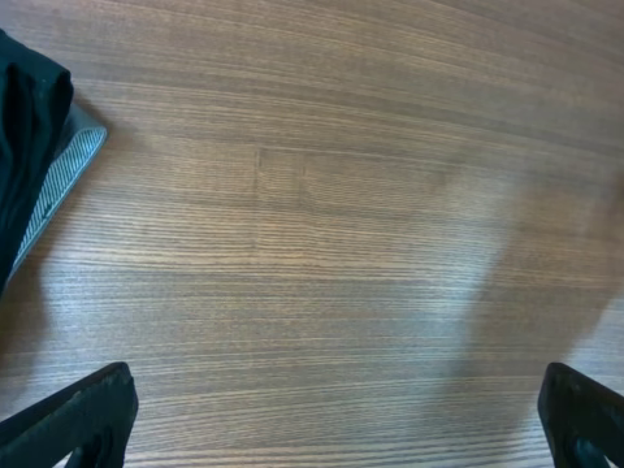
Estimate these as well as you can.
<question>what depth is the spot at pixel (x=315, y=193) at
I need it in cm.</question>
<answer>34.2 cm.</answer>
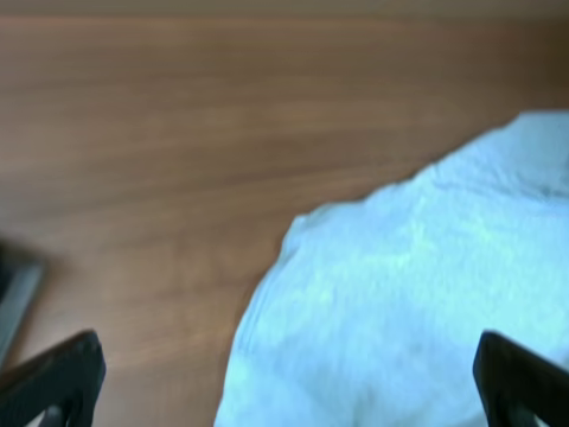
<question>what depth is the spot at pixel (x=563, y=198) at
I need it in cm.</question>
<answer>46.9 cm.</answer>
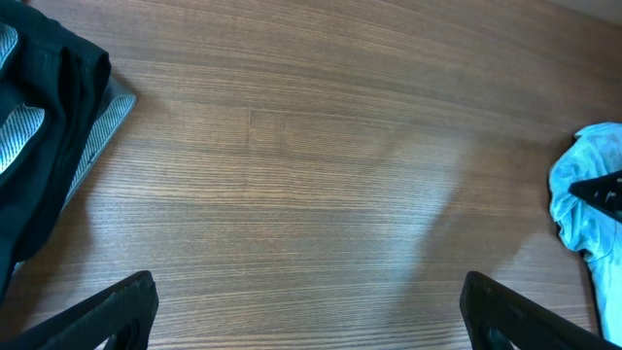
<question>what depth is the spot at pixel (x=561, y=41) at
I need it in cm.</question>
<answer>54.0 cm.</answer>
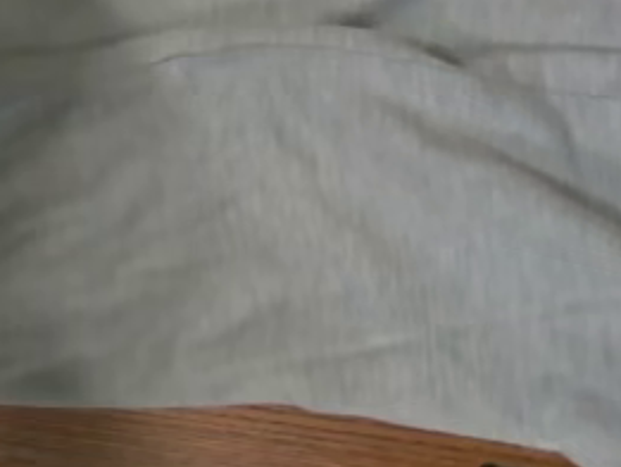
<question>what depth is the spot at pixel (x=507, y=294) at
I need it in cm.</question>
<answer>23.0 cm.</answer>
